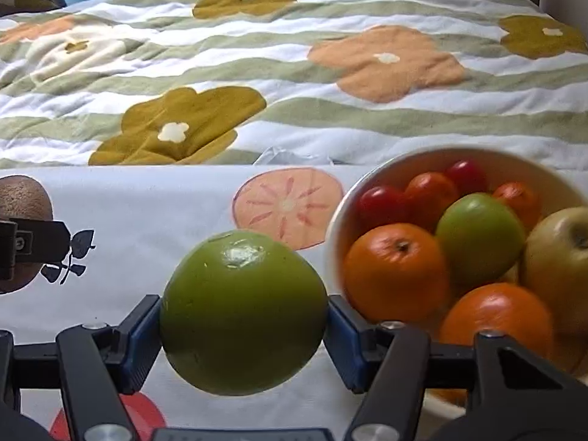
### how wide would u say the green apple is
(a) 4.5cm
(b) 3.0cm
a

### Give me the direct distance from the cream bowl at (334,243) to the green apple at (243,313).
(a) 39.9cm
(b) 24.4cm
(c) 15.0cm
c

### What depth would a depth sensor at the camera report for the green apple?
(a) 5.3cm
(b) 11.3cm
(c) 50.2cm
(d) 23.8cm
b

